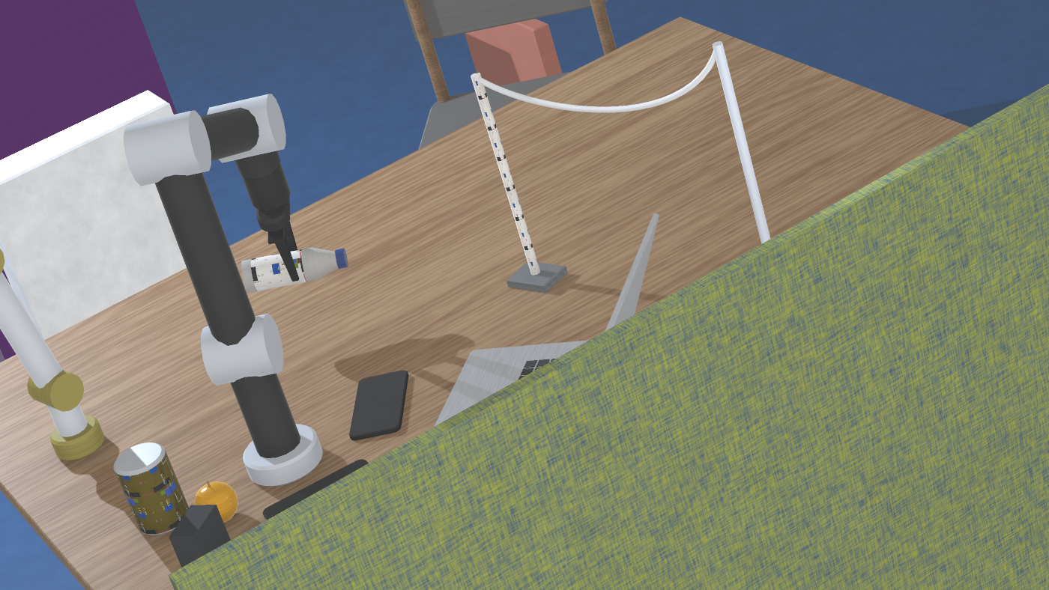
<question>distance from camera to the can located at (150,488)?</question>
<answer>3.2 metres</answer>
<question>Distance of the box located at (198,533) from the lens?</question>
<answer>3.1 metres</answer>
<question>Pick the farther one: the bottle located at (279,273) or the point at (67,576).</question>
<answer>the point at (67,576)</answer>
